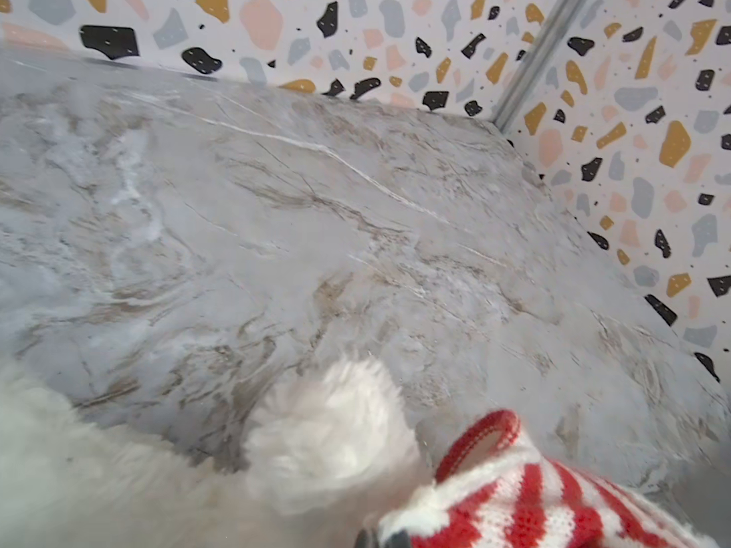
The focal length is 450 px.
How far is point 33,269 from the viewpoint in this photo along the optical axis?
321 mm

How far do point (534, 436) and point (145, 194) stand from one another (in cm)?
40.1

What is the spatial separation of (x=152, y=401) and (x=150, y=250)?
12.5 cm

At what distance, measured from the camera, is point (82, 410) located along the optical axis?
274 millimetres

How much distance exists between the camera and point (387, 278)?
457 mm

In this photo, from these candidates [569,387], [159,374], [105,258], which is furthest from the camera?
[569,387]

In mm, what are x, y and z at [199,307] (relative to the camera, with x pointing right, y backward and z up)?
(-127, -351, -26)

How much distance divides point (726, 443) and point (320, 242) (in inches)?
20.40

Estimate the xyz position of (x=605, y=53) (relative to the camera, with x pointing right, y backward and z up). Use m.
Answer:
(0.401, -0.754, 0.340)

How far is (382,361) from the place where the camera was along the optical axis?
0.385m

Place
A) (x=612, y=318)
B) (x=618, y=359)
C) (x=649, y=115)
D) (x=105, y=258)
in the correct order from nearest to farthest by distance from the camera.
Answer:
(x=105, y=258)
(x=618, y=359)
(x=612, y=318)
(x=649, y=115)

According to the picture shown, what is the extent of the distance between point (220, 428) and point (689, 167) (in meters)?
0.735

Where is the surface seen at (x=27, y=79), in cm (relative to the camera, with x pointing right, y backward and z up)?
(-31.5, -44.4, 16.8)

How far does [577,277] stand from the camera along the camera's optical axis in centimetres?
61.3

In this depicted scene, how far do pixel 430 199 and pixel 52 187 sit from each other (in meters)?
0.400

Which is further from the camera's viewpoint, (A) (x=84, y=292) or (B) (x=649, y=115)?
(B) (x=649, y=115)

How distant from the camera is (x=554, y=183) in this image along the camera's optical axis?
840mm

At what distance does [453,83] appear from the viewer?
2.629ft

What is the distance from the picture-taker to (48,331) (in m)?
0.297

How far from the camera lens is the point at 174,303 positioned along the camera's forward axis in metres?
0.346

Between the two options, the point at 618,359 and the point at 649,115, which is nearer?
the point at 618,359

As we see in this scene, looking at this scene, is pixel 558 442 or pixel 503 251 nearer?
pixel 558 442

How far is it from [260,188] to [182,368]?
0.697 feet
